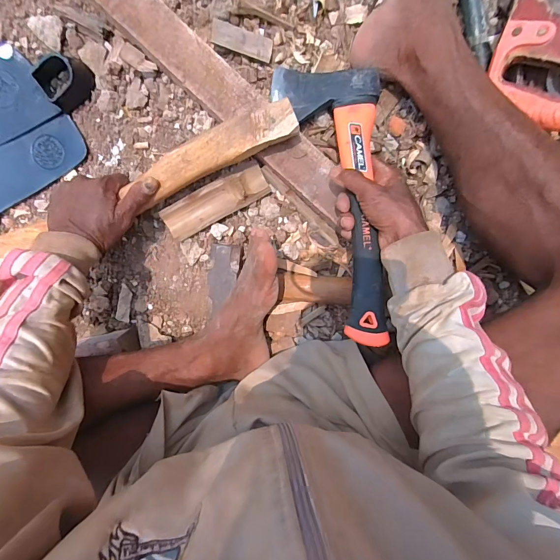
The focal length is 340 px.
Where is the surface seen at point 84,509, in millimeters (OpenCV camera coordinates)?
(-131, 154, 232)

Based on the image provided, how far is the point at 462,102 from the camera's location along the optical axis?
37.9 cm

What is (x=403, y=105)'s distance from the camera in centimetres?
46.1

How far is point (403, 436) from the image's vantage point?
39.3 cm

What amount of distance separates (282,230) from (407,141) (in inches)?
8.07

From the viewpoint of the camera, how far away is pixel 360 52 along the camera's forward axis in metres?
0.425

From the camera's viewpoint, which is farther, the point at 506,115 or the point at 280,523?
the point at 506,115

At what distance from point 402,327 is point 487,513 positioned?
16.9cm

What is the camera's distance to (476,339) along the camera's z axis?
318 mm

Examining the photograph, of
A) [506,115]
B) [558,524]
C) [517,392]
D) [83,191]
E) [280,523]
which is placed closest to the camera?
[280,523]

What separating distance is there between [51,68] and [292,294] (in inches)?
17.22

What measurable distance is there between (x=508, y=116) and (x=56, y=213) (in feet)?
1.693

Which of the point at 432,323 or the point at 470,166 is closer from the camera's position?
the point at 432,323

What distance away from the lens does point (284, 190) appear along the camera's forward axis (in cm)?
47.9

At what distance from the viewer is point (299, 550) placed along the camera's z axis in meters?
0.159

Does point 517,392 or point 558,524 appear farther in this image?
point 517,392

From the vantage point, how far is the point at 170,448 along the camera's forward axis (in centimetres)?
39.8

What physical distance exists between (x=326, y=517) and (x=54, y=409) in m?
0.287

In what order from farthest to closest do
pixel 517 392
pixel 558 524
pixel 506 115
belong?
pixel 506 115
pixel 517 392
pixel 558 524

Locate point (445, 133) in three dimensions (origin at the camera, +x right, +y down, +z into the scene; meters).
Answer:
(0.195, -0.172, 0.405)

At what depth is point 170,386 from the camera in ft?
1.444

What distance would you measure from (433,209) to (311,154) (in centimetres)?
19.8

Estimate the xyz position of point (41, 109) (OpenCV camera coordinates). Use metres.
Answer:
(-0.328, -0.234, 0.473)
